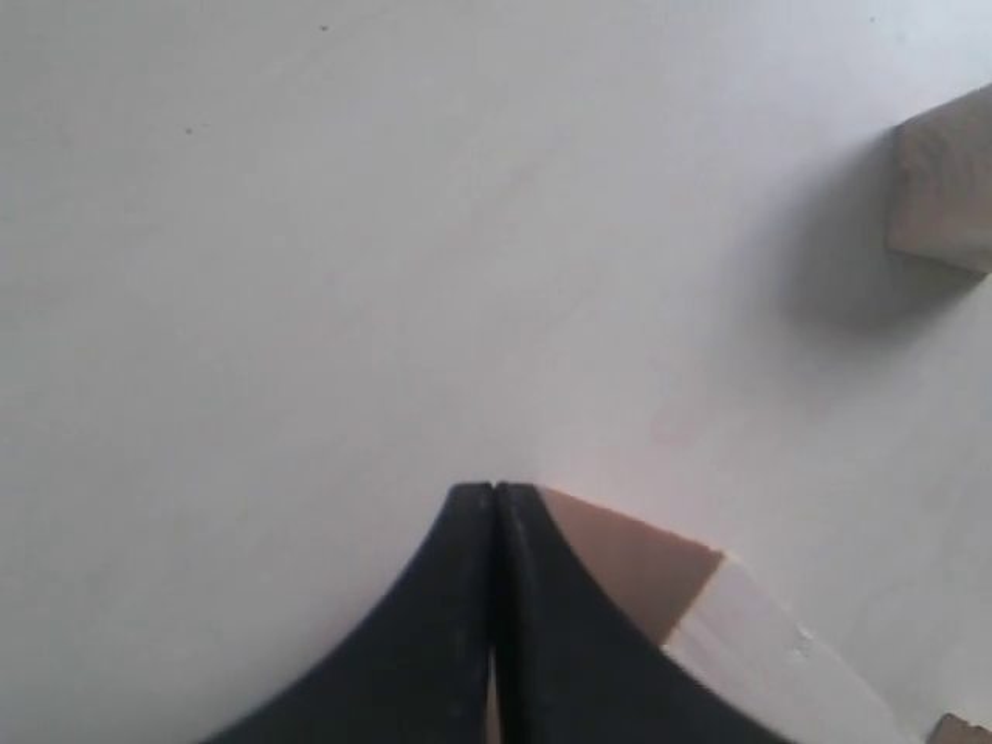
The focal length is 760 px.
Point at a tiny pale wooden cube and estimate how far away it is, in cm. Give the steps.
Pixel: (941, 200)
Edges: (940, 107), (940, 259)
Span in pixels = 259 - 107 = 152 px
Real span: about 4.2 cm
Depth = focal length * real span / span in pixels = 760 * 4.2 / 152 = 21.0 cm
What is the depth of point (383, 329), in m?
0.177
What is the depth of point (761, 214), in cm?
21.0
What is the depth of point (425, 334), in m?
0.180
